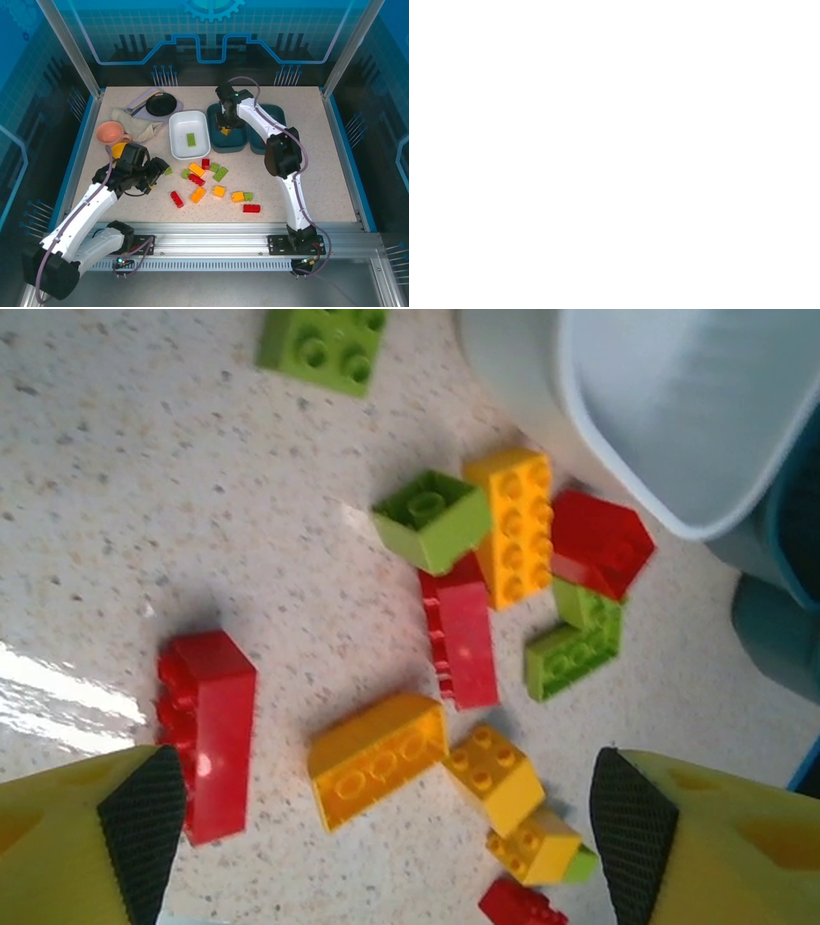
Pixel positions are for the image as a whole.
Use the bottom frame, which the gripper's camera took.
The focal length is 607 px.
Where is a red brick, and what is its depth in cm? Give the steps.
Pixel: (205, 727)
Edges: (200, 845), (209, 632)
Size in the image = sqrt((209 - 200)**2 + (845 - 632)**2) = 213 px
Actual size ~ 7.0 cm
Depth = focal length * actual size / size in the image = 607 * 7.0 / 213 = 19.9 cm
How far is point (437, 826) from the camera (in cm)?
32.2
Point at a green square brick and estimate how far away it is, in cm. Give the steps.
Pixel: (325, 326)
Edges: (268, 312), (380, 343)
Size in the image = sqrt((380 - 268)**2 + (343 - 312)**2) = 116 px
Actual size ~ 3.5 cm
Depth = focal length * actual size / size in the image = 607 * 3.5 / 116 = 18.3 cm
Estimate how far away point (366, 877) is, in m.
0.304
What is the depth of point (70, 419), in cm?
16.7
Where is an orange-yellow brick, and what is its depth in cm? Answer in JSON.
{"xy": [376, 761], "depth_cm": 24.8}
